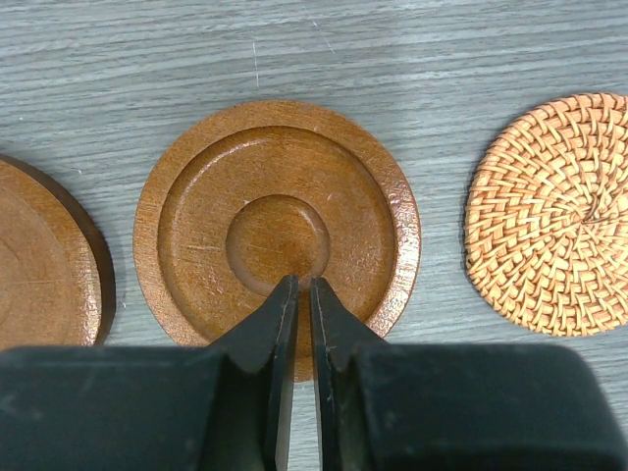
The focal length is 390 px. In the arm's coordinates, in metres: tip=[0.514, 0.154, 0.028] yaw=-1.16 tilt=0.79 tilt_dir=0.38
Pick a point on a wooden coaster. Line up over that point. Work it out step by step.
Wooden coaster: pixel (277, 226)
Where the gripper would land: (303, 284)
Gap right in the picture ≈ -0.010 m
Gap up in the picture ≈ 0.023 m
Picture right, in the arm's axes = (cos(yaw), sin(yaw)) = (cos(-1.16), sin(-1.16)) = (0.399, -0.917)
Picture up, in the arm's axes = (-sin(yaw), cos(yaw)) = (0.917, 0.399)
Move = gap right · picture right + gap up · picture up = -0.010 · (0.399, -0.917) + 0.023 · (0.917, 0.399) = (0.017, 0.018) m
New position = tip + move = (0.514, 0.154) + (0.017, 0.018) = (0.531, 0.172) m
Length of the move = √(0.017² + 0.018²) = 0.025 m
Lined up before the move (within 0.02 m)? 0.025 ≥ 0.02, so no
